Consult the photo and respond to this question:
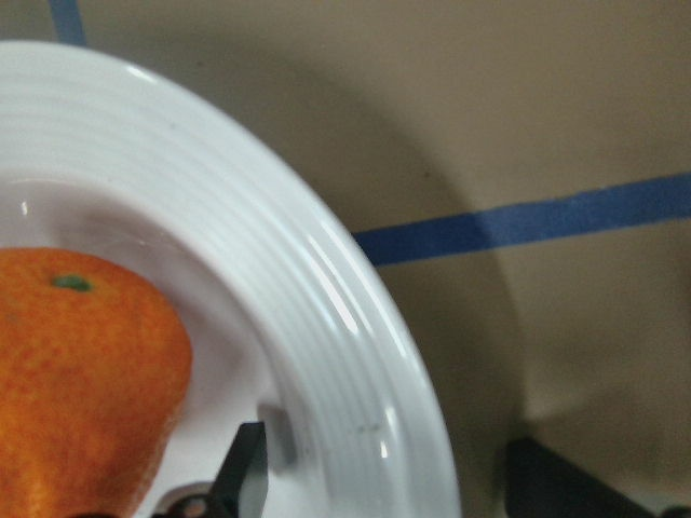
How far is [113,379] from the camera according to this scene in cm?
11.6

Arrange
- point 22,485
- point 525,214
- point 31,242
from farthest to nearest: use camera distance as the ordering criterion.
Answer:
point 31,242 > point 525,214 > point 22,485

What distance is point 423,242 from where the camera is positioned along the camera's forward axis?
12.9 centimetres

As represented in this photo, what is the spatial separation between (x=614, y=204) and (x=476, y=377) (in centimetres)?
5.4

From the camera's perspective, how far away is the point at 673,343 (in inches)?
4.57

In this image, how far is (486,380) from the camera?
131mm

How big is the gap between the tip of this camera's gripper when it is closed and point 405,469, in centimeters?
5.1

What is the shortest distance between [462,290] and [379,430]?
1.62 inches

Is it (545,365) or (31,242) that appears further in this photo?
(31,242)

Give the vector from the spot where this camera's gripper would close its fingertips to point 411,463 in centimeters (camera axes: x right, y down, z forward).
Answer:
(0.2, -1.3, -5.1)

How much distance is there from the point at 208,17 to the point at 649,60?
0.355 feet

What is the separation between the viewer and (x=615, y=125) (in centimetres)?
11.1

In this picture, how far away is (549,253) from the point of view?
121 millimetres

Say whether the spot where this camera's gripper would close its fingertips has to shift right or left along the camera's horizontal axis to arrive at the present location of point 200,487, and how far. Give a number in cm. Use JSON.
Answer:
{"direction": "left", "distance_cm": 5.9}

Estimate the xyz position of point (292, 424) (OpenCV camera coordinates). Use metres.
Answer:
(-0.015, 0.044, 0.133)

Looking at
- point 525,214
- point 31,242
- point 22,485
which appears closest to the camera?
point 22,485

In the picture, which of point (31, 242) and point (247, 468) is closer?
point (247, 468)

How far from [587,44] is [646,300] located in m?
0.059

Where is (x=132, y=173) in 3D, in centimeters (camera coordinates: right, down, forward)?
(-5.1, -2.0, 11.8)

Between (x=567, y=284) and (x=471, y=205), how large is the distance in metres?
0.030

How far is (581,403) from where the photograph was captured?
125mm

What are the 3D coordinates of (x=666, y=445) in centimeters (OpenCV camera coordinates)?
(7.7, 4.5, 12.0)

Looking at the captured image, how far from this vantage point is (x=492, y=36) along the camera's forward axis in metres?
0.115

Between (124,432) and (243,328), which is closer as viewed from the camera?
(124,432)

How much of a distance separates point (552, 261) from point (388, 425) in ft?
0.181

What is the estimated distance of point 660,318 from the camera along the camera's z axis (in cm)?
11.6
